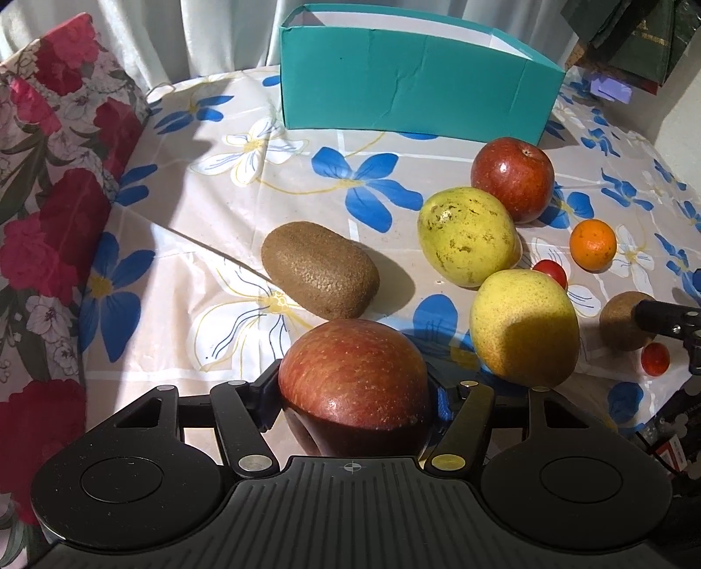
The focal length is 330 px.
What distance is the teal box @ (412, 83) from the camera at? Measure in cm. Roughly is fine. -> I'd say 26 centimeters.
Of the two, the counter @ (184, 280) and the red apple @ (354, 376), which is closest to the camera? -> The red apple is nearer.
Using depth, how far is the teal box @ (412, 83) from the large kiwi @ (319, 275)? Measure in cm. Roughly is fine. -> Looks like 22 centimeters.
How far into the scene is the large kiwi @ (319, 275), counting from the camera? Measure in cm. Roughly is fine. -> Roughly 16 centimeters from the viewpoint.
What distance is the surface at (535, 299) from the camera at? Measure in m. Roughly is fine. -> Somewhere near 0.14 meters.
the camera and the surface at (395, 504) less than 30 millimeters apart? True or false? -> False
